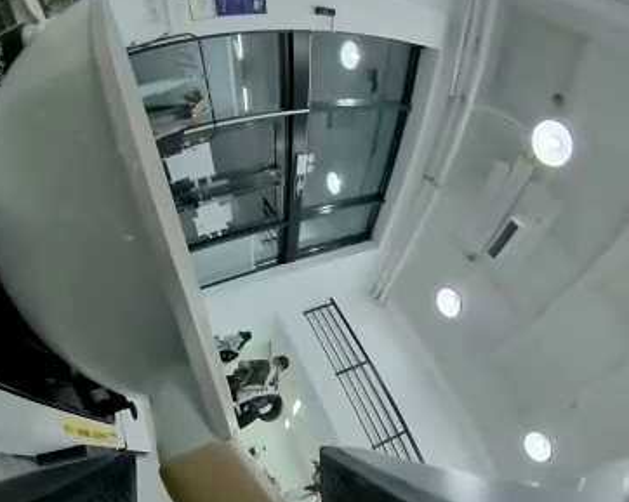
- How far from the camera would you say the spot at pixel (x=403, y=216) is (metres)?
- 4.665 metres
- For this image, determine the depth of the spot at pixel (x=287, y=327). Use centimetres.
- 510.2 centimetres
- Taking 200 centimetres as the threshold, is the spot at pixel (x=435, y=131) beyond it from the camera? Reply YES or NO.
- YES
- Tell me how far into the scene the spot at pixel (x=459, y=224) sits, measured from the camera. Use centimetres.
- 420.7 centimetres
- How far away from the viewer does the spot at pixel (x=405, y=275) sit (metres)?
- 5.320 metres
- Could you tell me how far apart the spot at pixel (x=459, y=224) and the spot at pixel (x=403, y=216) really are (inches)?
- 35.1 inches
